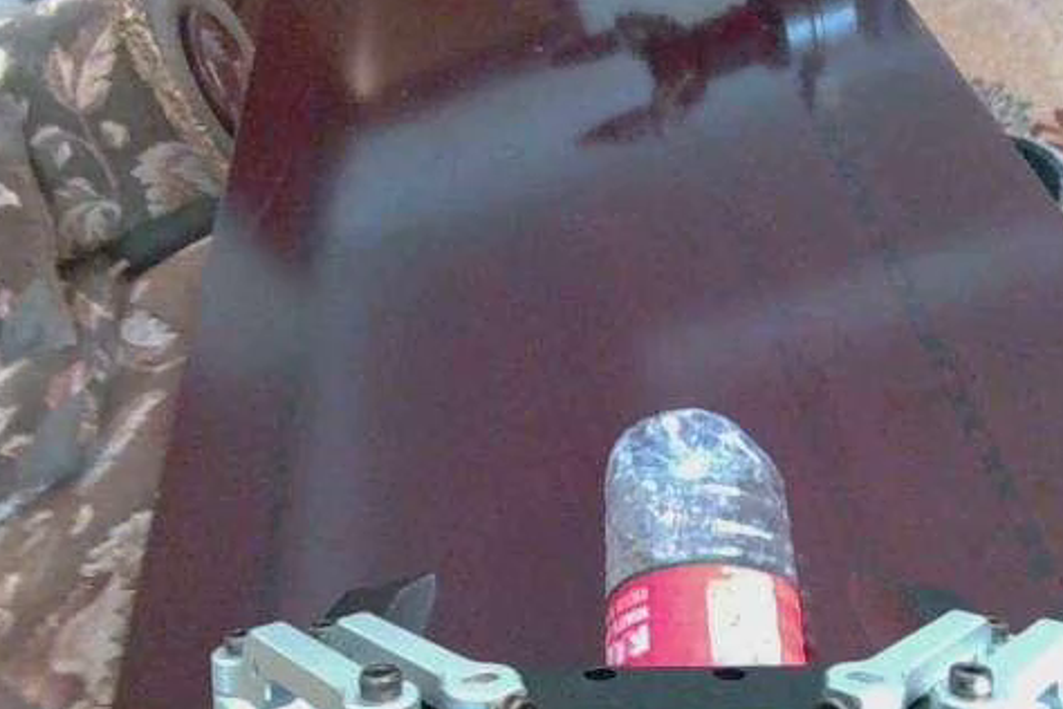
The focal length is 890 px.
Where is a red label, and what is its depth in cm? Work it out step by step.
Position in the image: (682, 615)
Edge pixels: (608, 614), (801, 614)
Apparent size = 801 - 608 = 193 px
Actual size ≈ 5.9 cm
Distance = focal length × actual size / apparent size = 890 × 5.9 / 193 = 27.2 cm
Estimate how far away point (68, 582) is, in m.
0.999
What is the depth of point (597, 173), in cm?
49.4
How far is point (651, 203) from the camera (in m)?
0.467
